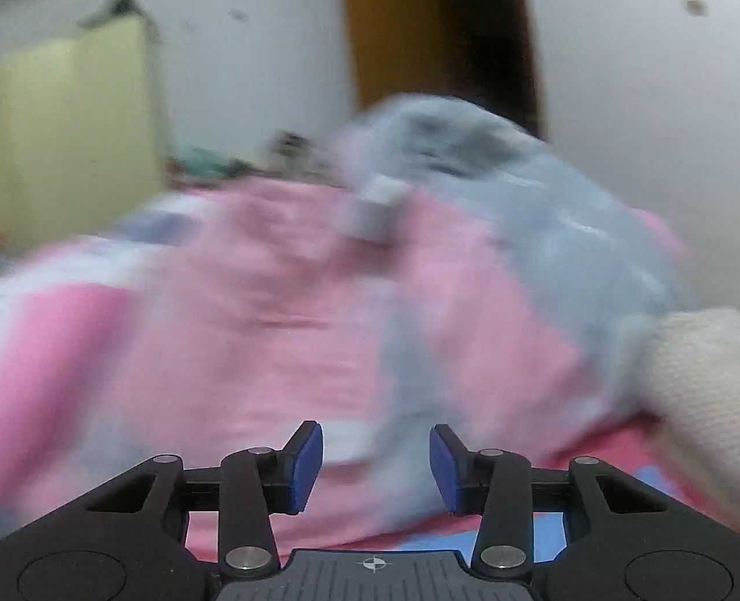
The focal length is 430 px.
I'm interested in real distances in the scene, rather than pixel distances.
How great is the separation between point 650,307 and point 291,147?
201.7cm

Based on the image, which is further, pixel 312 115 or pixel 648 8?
pixel 312 115

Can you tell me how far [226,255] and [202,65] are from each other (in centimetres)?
200.2

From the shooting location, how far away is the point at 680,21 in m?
0.89

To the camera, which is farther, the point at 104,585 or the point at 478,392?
the point at 478,392

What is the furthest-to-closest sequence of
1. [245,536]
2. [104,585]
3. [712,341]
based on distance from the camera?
[712,341] > [245,536] > [104,585]

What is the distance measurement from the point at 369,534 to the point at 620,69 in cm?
167.1

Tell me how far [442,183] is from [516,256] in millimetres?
134

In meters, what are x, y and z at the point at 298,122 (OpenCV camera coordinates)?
(-0.394, -0.977, 2.206)

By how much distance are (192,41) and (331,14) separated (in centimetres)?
79.3

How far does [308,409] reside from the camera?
458 mm

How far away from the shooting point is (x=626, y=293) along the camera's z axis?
1.538 feet

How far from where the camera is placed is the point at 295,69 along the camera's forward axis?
210.7cm

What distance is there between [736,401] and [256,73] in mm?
2395

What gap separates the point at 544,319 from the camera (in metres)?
0.46

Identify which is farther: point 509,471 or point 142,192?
point 142,192

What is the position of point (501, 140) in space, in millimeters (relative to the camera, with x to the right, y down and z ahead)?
(196, -243, 597)

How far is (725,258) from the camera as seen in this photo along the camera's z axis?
1057mm

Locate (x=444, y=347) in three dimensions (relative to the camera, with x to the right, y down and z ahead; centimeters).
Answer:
(7.8, 4.9, 44.5)

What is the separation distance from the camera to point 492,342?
44.2cm

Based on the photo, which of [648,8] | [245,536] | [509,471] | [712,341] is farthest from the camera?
[648,8]

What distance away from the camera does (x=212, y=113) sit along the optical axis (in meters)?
2.02

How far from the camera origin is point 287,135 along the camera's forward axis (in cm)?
218.7
